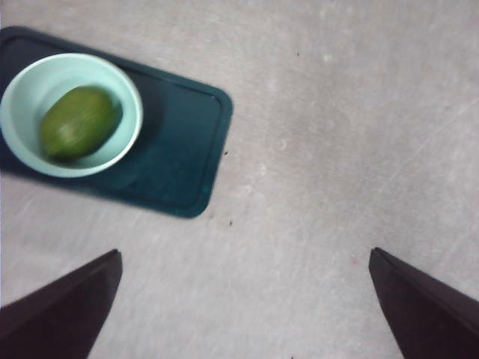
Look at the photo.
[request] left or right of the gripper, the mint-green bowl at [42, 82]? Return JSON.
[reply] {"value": "left"}
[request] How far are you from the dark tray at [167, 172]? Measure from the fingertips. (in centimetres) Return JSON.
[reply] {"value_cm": 27.9}
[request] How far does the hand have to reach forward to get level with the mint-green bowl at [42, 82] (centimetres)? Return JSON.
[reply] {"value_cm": 24.5}
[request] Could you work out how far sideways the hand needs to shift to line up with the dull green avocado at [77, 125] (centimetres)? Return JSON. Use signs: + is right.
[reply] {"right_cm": -16.1}
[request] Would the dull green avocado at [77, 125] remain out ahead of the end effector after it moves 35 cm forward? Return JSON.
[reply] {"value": false}
